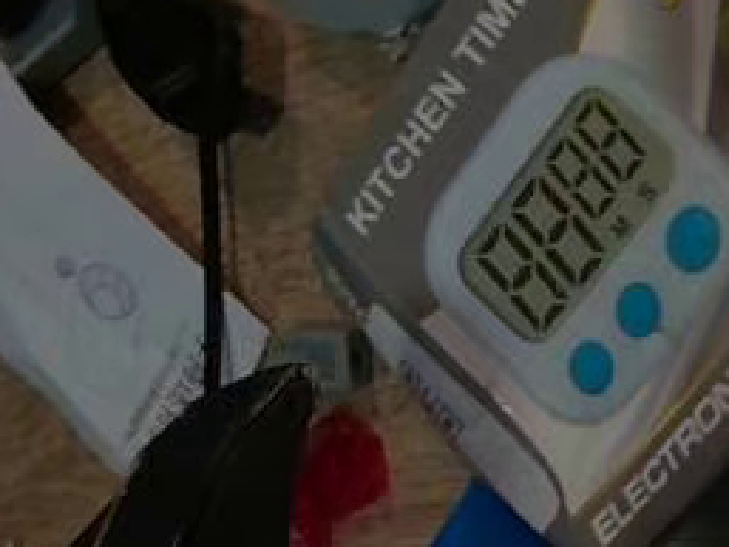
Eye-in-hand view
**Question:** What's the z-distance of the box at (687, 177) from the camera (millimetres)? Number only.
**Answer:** 119

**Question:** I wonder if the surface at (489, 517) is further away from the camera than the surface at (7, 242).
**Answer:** nope

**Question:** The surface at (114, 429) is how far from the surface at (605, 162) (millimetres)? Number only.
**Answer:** 151

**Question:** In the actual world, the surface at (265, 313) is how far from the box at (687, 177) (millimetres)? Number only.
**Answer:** 111

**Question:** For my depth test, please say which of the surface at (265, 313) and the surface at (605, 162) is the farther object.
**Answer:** surface at (265, 313)

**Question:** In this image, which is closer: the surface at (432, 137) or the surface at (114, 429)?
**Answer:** surface at (432, 137)

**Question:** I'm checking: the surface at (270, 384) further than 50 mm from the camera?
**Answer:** yep

